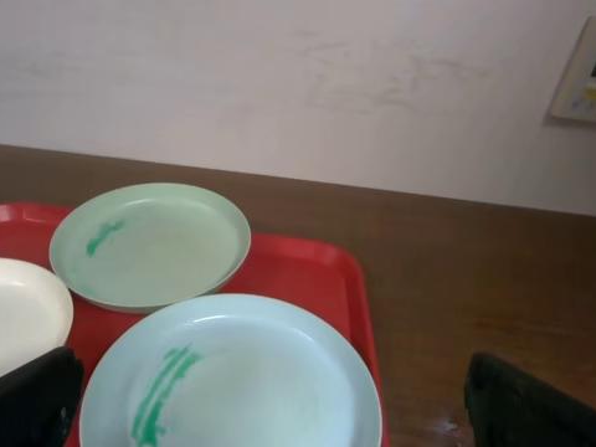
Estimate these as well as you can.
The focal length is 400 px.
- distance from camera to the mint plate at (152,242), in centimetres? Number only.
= 40.7
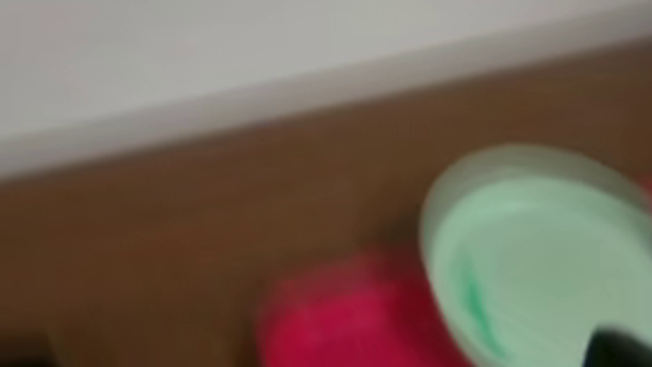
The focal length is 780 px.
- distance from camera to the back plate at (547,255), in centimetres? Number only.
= 58.9
